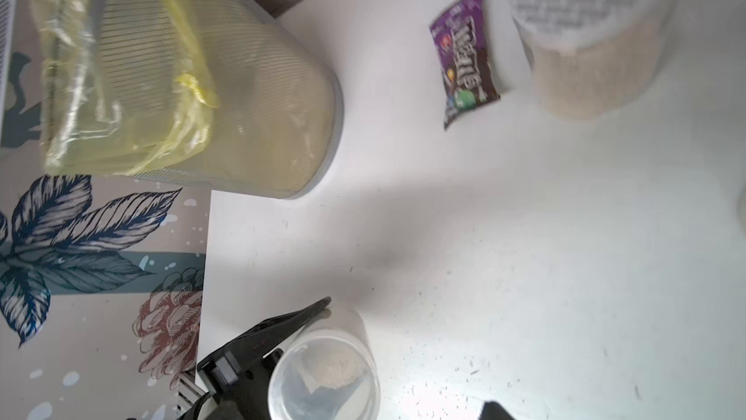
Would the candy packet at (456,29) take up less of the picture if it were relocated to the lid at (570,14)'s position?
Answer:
No
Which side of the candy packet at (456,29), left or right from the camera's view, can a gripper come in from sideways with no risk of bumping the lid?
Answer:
Left
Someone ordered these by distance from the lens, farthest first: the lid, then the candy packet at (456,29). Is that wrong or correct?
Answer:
Wrong
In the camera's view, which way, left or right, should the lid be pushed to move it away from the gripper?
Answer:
Right
